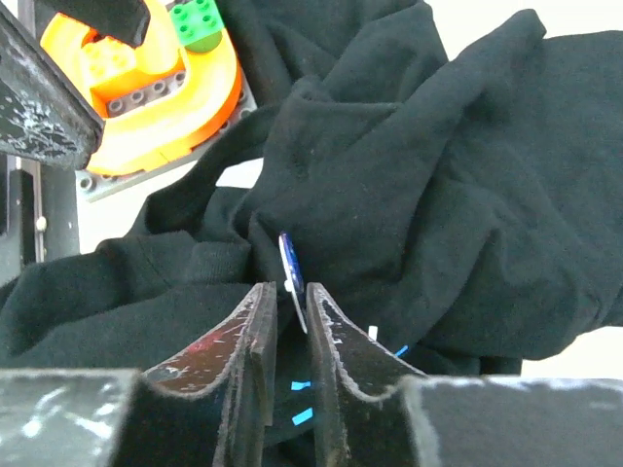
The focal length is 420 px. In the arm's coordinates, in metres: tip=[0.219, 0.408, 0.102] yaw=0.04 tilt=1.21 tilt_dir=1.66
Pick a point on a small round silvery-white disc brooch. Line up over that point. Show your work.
Small round silvery-white disc brooch: at (288, 265)
Going straight down, the gripper lands at: (291, 297)
Error right in the image ≈ -0.002 m
Error up in the image ≈ 0.012 m
Image right, in the arm's axes = (cos(yaw), sin(yaw)) = (cos(0.04), sin(0.04)) = (0.999, 0.040)
Image up, in the arm's axes = (-sin(yaw), cos(yaw)) = (-0.040, 0.999)
Move = error right × image right + error up × image up = -0.002 × (0.999, 0.040) + 0.012 × (-0.040, 0.999) = (-0.002, 0.012) m
Goal = tip + move = (0.219, 0.408) + (-0.002, 0.012) = (0.217, 0.420) m
Distance to move = √((-0.002)² + 0.012²) = 0.012 m
Already lined up (within 0.02 m)? 0.012 < 0.02, so yes
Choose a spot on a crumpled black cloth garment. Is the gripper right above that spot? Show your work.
Crumpled black cloth garment: at (471, 195)
Going straight down, the gripper lands at: (291, 297)
Error right in the image ≈ 0.077 m
Error up in the image ≈ 0.049 m
Image right, in the arm's axes = (cos(yaw), sin(yaw)) = (cos(0.04), sin(0.04)) = (0.999, 0.040)
Image up, in the arm's axes = (-sin(yaw), cos(yaw)) = (-0.040, 0.999)
Move = error right × image right + error up × image up = 0.077 × (0.999, 0.040) + 0.049 × (-0.040, 0.999) = (0.075, 0.052) m
Goal = tip + move = (0.219, 0.408) + (0.075, 0.052) = (0.294, 0.460) m
Distance to move = √(0.075² + 0.052²) = 0.091 m
Lined up (within 0.02 m)? 0.091 ≥ 0.02, so no
